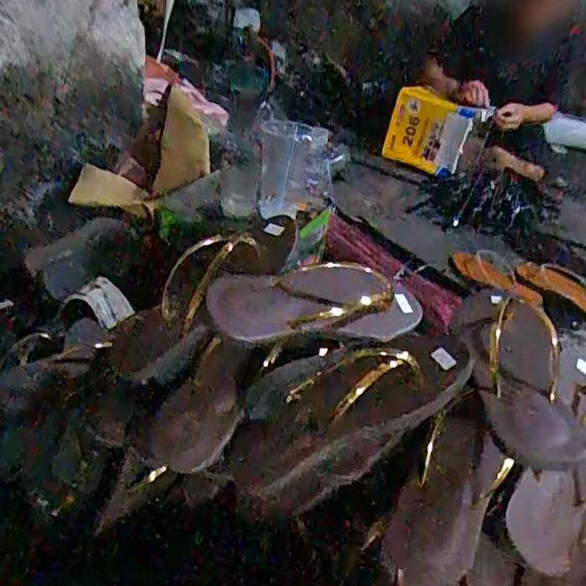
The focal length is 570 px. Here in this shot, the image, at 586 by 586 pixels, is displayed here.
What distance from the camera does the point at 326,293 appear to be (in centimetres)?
52.5

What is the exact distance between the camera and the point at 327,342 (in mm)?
511

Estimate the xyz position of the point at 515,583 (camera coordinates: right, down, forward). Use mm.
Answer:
(194, 254, 497)

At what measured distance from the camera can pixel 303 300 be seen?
1.702 feet

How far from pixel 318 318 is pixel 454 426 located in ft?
0.498

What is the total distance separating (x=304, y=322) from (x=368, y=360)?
0.220ft

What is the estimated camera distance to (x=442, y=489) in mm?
505

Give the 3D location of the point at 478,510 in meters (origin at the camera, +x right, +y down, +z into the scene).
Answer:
(0.163, 0.190, 0.497)

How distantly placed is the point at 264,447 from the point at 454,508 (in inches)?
6.94

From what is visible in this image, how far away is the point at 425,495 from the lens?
1.675 ft

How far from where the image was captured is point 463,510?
0.499 metres

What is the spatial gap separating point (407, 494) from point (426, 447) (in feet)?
0.155

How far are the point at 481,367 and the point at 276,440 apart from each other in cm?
19.6

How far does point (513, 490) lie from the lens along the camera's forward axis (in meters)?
0.493

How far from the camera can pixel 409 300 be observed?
58.3 centimetres

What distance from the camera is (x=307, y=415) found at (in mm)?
518

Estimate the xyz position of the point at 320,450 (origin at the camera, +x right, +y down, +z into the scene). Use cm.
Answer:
(2.5, 14.6, 52.8)

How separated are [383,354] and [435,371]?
0.166ft
